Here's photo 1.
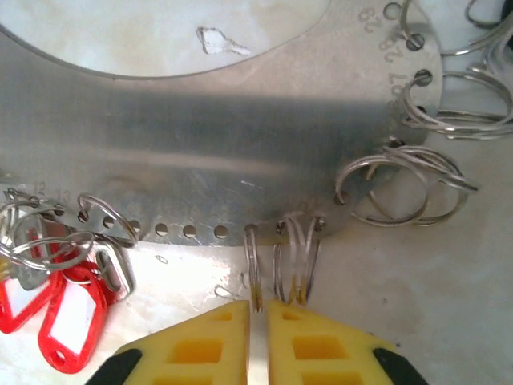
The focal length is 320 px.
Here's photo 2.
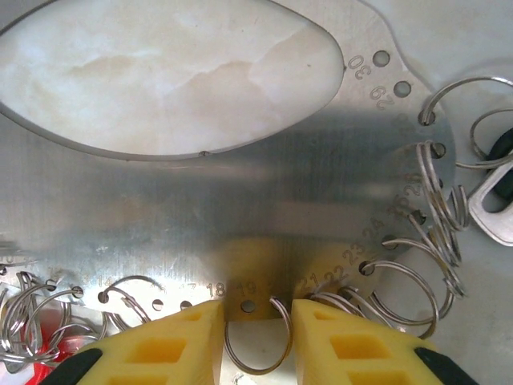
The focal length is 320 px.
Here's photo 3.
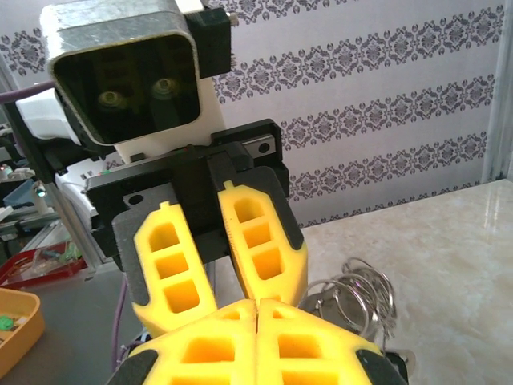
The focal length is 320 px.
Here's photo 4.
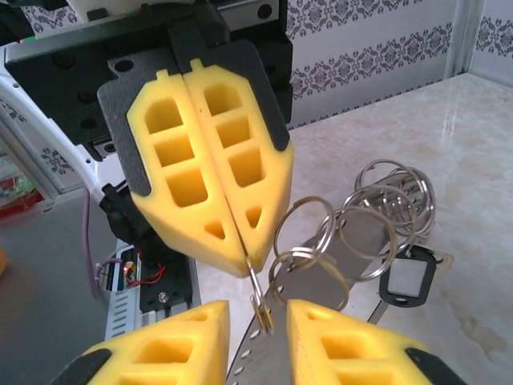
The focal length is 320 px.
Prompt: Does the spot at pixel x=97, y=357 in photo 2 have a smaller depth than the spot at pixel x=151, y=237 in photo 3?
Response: yes

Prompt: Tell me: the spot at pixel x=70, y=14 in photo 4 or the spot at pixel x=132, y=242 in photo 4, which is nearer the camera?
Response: the spot at pixel x=132, y=242 in photo 4

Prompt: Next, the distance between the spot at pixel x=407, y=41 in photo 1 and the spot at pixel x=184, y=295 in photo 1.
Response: 100 mm

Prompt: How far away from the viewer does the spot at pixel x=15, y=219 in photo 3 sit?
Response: 1101 mm

